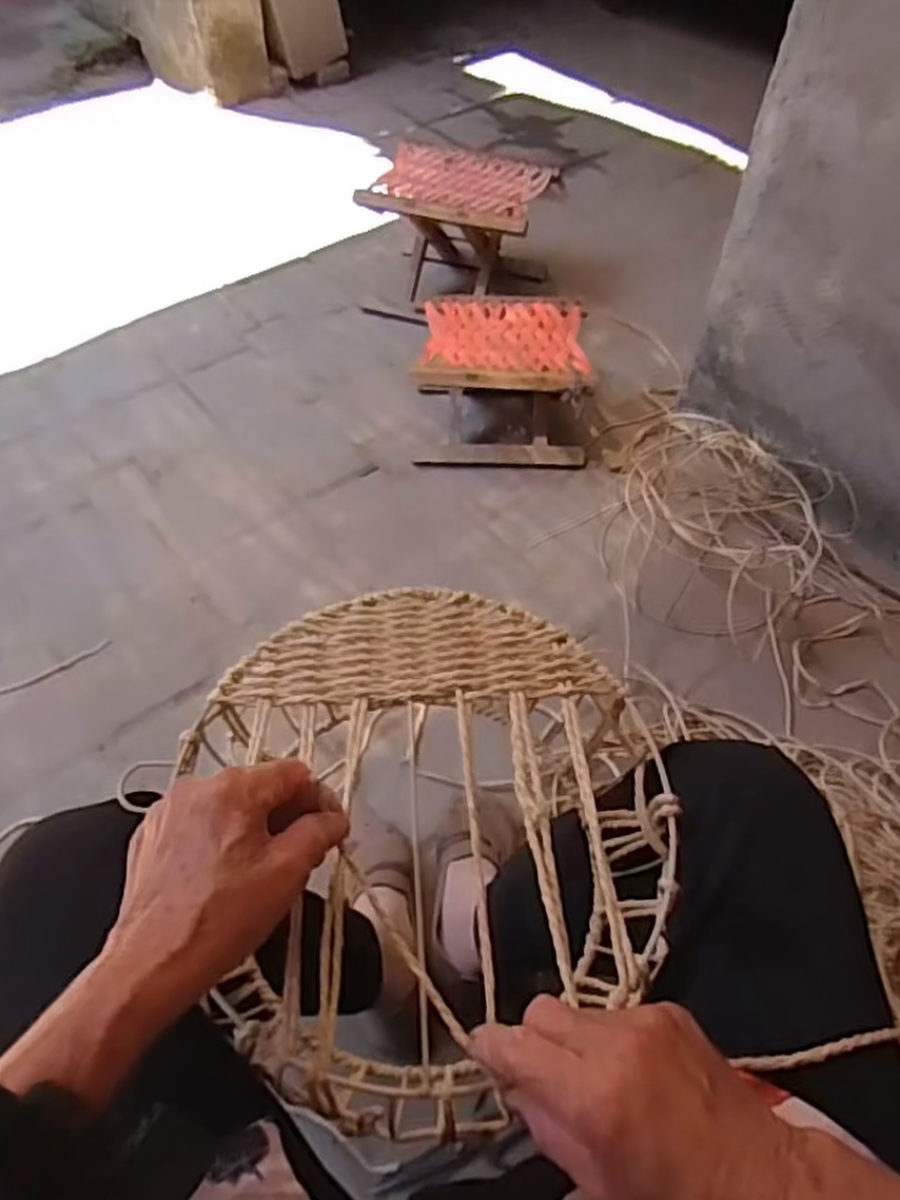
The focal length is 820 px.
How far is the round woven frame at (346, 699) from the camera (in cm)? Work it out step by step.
Opposite edges: (426, 587), (426, 1140)
Physical span ≈ 31.1 cm
Span in pixels = 1140 − 587 = 553 px
Depth = focal length × physical span / span in pixels = 820 × 31.1 / 553 = 46.1 cm
